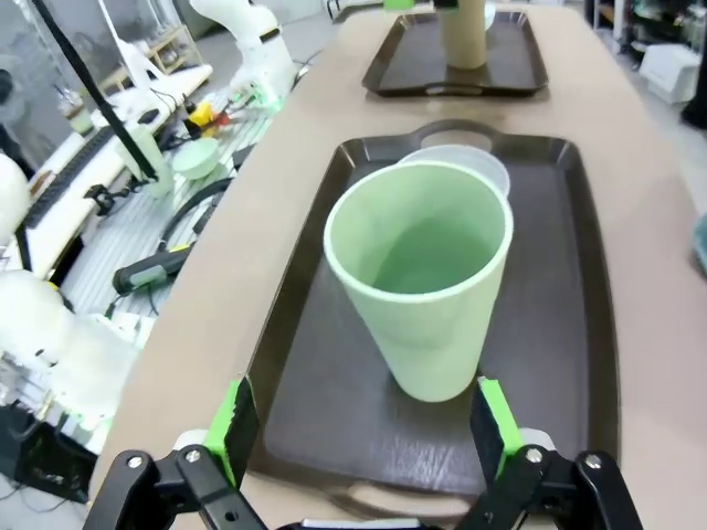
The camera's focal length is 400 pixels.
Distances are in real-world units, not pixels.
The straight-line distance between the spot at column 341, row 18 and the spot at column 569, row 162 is 402 cm.
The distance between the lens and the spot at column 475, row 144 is 44 cm.
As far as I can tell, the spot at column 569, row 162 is 39 cm from the camera.
